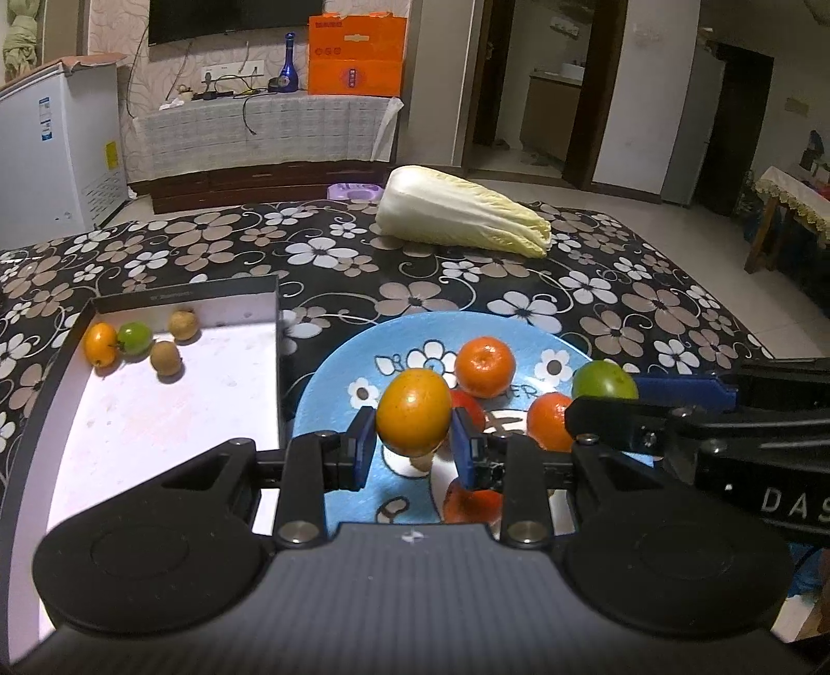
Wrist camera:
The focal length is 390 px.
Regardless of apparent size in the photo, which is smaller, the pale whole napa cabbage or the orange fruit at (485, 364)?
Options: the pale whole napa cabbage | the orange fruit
the orange fruit
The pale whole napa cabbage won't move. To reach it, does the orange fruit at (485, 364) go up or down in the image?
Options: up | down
up
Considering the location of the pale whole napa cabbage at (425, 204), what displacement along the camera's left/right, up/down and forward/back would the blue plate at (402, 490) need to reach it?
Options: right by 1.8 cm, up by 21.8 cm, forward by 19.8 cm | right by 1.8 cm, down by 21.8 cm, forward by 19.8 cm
right by 1.8 cm, up by 21.8 cm, forward by 19.8 cm
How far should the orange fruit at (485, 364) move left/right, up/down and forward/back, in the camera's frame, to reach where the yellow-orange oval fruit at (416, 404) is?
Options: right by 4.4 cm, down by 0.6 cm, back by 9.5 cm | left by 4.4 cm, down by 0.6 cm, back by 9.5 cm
left by 4.4 cm, down by 0.6 cm, back by 9.5 cm
